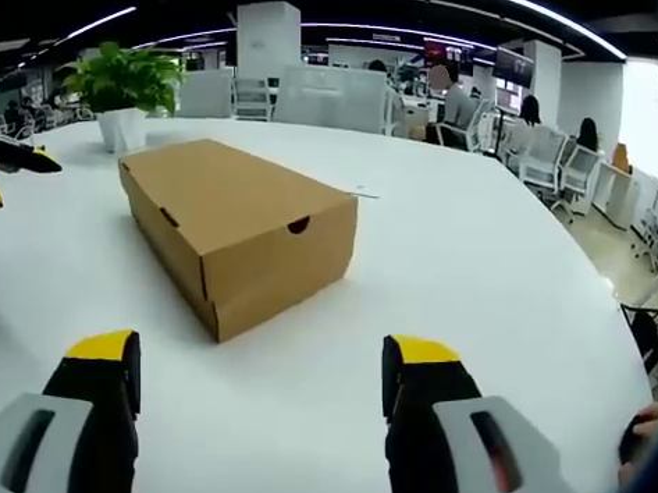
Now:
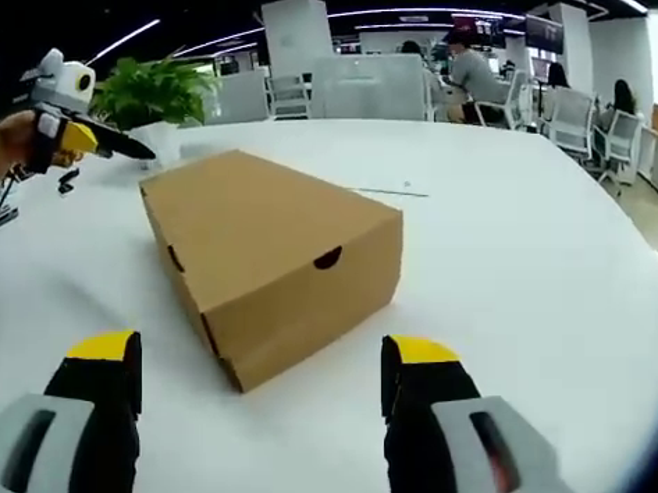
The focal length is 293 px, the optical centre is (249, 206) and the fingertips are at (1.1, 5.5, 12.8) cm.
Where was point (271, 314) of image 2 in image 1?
[250, 267]
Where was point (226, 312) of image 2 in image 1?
[216, 258]
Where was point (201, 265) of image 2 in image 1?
[193, 222]
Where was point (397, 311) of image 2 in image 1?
[351, 284]
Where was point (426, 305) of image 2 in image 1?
[377, 284]
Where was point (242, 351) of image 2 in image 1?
[225, 298]
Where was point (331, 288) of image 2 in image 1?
[296, 254]
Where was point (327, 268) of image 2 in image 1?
[297, 233]
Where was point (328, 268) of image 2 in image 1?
[298, 233]
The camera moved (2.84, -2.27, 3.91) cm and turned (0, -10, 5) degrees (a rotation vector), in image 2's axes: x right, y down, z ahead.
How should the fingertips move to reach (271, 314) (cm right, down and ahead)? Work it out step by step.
Same point in image 1: (250, 267)
Lens distortion: too large to triangulate
Depth by eye ~ 16.4 cm
Right of the camera ~ 1.3 cm
Down from the camera ~ 6.3 cm
Offset = (right, down, depth) - fingertips = (1.3, 6.3, 16.4) - (1.1, 5.5, 12.8) = (0.2, 0.8, 3.6) cm
Would closing now pinch that exact spot? no
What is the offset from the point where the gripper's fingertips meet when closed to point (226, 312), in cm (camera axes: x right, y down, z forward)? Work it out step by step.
Same point in image 1: (216, 258)
Lens distortion: too large to triangulate
Depth by eye ~ 14.9 cm
Right of the camera ~ -1.2 cm
Down from the camera ~ 5.7 cm
Offset = (right, down, depth) - fingertips = (-1.2, 5.7, 14.9) - (1.1, 5.5, 12.8) = (-2.3, 0.2, 2.1) cm
Would closing now pinch that exact spot? no
